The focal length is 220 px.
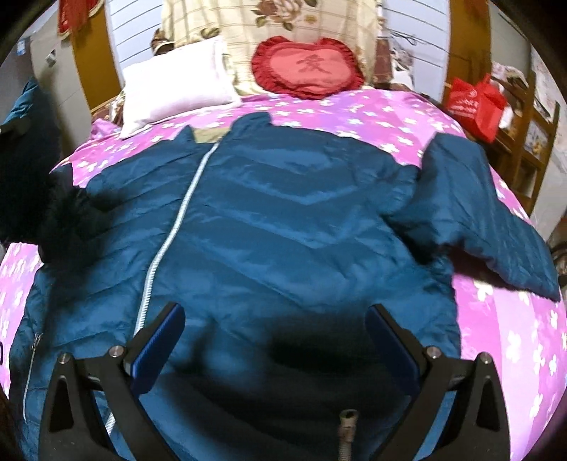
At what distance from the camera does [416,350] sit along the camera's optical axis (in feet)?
0.21

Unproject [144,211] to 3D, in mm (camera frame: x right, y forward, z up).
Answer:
(-165, 242, 40)

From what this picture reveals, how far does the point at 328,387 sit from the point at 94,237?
31.1 cm

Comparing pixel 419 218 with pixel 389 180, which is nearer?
pixel 419 218

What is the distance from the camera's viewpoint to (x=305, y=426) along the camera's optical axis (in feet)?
0.32

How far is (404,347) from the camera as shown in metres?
0.07

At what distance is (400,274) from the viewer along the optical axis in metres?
0.16

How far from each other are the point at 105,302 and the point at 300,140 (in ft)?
1.06

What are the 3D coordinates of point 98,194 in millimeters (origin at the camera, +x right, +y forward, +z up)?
(-301, 277, 81)

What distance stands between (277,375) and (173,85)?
0.79 m

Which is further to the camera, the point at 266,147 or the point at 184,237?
the point at 266,147

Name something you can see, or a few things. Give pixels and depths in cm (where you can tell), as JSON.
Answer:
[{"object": "large blue quilted jacket", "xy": [283, 220], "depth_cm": 21.1}, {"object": "pink flowered cover", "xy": [503, 319]}, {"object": "red bag", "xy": [475, 103]}]

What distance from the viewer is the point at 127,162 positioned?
31.5cm

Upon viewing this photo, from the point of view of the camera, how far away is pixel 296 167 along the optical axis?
265 mm

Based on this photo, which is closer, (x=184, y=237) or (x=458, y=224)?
(x=458, y=224)

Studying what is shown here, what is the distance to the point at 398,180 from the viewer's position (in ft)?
0.69

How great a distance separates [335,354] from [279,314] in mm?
48

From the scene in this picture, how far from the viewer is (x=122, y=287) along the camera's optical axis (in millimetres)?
170
